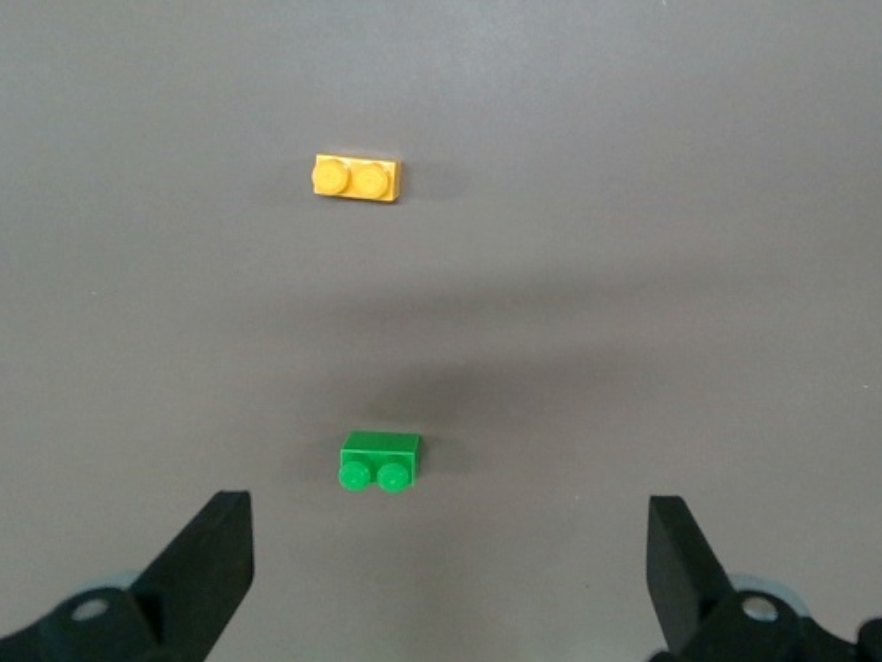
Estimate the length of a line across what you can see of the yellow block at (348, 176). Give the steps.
True size ≈ 6.6 cm
Opposite edges: (313, 173), (397, 182)
Apparent size = sqrt((397 - 313)^2 + (182 - 173)^2) = 84 px
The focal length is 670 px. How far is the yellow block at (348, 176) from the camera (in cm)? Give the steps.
Depth = focal length * true size / apparent size = 670 * 6.6 / 84 = 52.6 cm
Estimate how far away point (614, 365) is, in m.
0.591
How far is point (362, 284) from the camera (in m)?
0.576
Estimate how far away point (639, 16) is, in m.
0.536
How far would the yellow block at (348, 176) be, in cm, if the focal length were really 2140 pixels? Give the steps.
Depth = focal length * true size / apparent size = 2140 * 6.6 / 84 = 168.1 cm
